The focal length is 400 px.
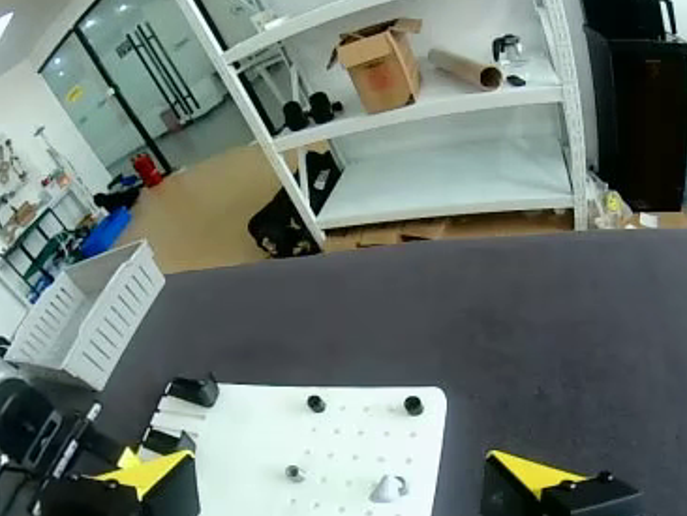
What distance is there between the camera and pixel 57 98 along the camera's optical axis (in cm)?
350.8

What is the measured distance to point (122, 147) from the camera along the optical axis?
13.040 feet

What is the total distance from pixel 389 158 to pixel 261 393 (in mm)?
1764

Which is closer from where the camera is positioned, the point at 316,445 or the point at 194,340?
the point at 316,445

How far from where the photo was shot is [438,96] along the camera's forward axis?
123.8cm

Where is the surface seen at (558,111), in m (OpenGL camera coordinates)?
(0.949, 0.700, -1.524)

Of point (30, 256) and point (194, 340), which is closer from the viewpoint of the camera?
point (194, 340)

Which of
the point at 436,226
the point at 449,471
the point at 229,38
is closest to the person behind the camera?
the point at 449,471

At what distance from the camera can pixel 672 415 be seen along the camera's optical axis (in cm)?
18.6

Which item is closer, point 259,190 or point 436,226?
point 436,226

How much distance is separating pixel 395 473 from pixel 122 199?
15.364 ft

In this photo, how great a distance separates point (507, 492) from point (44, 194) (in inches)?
185.94

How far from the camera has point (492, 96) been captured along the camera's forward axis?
3.712 feet

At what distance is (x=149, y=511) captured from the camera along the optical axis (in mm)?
66

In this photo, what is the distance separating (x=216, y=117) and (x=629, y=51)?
11.607 feet

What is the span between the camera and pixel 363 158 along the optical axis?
204.7cm

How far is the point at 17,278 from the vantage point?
2.859 m

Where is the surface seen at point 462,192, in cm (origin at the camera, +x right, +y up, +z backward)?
(46.7, 27.1, -152.0)

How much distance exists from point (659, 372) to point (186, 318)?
52.2 cm

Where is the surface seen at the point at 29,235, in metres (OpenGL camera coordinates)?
(-3.144, 0.378, -3.079)

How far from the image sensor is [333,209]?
5.873ft

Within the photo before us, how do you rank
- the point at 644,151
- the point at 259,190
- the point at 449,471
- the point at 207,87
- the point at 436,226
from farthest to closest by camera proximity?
the point at 207,87
the point at 259,190
the point at 436,226
the point at 644,151
the point at 449,471

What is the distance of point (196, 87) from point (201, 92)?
0.084m
